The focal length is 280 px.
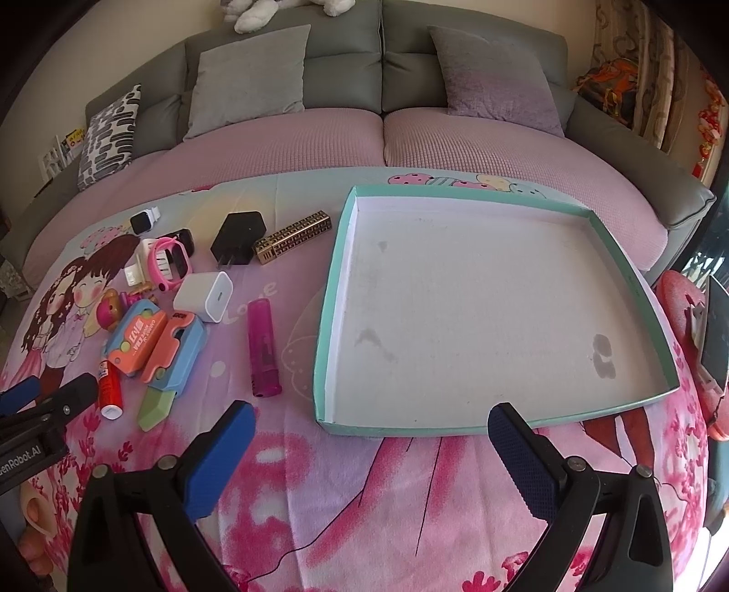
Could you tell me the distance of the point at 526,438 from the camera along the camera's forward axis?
76 millimetres

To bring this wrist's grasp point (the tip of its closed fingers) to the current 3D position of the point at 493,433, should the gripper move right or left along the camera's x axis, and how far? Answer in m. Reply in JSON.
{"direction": "right", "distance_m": 0.049}

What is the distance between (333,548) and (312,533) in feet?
0.048

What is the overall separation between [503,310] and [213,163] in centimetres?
57.6

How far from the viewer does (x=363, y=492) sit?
0.140m

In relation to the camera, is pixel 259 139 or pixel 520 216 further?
pixel 259 139

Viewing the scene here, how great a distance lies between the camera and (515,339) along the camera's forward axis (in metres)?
0.189

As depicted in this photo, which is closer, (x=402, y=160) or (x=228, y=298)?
(x=228, y=298)

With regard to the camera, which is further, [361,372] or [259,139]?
[259,139]

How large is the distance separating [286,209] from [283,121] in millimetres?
485

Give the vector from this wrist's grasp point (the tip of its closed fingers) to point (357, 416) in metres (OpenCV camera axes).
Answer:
(-0.009, 0.022, 0.038)

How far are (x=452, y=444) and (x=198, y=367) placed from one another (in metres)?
0.191

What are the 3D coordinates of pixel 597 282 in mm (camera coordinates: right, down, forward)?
(233, -41, 216)

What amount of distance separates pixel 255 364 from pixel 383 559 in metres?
0.149

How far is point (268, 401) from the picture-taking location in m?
0.172

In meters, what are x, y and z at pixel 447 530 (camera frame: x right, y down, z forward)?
(0.044, 0.119, 0.122)

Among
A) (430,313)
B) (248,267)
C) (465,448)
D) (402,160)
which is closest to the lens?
(465,448)

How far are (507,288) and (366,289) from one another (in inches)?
4.70

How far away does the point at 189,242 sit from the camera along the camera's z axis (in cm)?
25.5

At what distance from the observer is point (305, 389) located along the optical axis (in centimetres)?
17.8

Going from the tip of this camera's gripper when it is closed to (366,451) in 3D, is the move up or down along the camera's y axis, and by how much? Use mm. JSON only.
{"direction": "down", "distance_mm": 41}

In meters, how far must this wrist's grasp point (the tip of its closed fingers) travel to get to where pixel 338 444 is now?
0.051

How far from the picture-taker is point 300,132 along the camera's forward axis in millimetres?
495

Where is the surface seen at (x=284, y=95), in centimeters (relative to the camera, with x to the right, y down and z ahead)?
(-24.8, -65.8, 59.1)

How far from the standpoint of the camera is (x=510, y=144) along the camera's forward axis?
1.493ft

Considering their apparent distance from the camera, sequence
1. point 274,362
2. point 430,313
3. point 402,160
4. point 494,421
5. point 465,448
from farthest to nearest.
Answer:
point 402,160
point 430,313
point 274,362
point 465,448
point 494,421

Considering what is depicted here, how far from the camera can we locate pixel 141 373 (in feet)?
0.597
